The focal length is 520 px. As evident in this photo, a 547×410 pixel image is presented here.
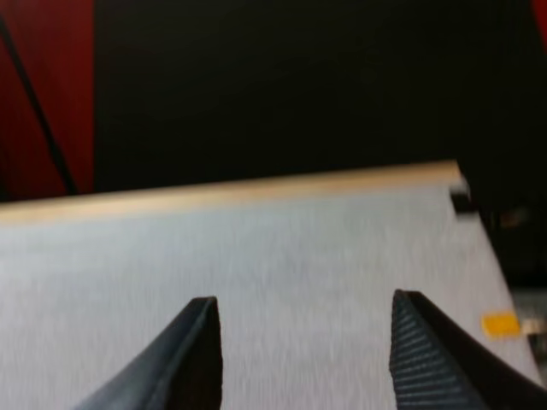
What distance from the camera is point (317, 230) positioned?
701 mm

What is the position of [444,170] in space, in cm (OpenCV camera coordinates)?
(23.8, -6.2, 75.8)

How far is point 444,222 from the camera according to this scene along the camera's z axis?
0.667 metres

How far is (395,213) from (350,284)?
0.146 meters

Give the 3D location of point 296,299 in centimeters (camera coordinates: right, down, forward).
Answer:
(1.9, 10.0, 60.1)

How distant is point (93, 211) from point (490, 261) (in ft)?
1.958

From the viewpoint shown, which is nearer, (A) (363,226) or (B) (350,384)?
(B) (350,384)

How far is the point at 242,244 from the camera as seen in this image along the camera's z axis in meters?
0.704

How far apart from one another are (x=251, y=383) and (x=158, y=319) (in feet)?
0.527

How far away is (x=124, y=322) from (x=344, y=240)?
291mm

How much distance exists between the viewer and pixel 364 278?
2.006 feet

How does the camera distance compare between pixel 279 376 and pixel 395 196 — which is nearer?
pixel 279 376

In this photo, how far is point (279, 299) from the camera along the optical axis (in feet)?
1.986

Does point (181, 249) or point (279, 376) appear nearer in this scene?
point (279, 376)

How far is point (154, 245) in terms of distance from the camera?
74.4 cm

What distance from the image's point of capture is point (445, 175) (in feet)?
2.458

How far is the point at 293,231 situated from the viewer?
0.709m

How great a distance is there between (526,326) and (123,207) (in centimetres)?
60.2

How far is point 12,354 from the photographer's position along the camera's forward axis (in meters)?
0.630

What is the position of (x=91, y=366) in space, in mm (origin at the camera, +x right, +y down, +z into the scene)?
(-207, 169, 575)

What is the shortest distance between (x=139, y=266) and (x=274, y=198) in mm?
217
